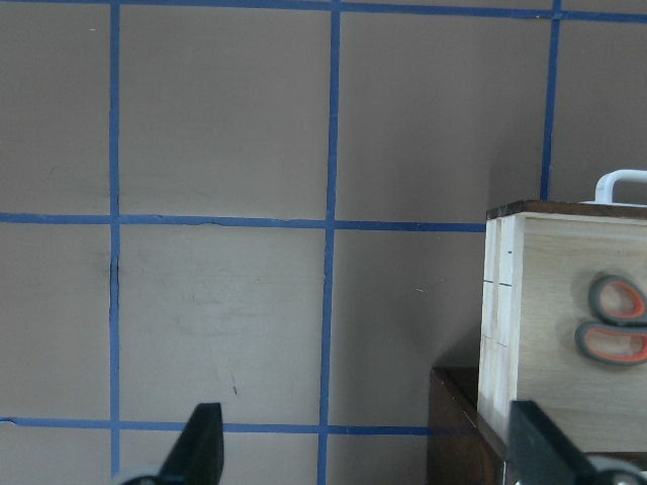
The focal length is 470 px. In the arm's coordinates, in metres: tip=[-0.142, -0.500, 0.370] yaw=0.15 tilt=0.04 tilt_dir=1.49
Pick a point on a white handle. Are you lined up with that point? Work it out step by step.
White handle: pixel (608, 181)
Where the gripper would land: (334, 273)
Offset right in the image: about 0.224 m
Offset up in the image: about 0.092 m
Image right, in the arm's axes = (cos(yaw), sin(yaw)) = (cos(0.15), sin(0.15)) = (0.989, 0.149)
Image up, in the arm's axes = (-sin(yaw), cos(yaw)) = (-0.149, 0.989)
Move = offset right * image right + offset up * image up = 0.224 * (0.989, 0.149) + 0.092 * (-0.149, 0.989) = (0.208, 0.124) m
Goal = tip + move = (-0.142, -0.500) + (0.208, 0.124) = (0.066, -0.376) m
Distance to move = sqrt(0.208^2 + 0.124^2) = 0.242 m
Lined up (within 0.02 m)? 0.242 >= 0.02, so no
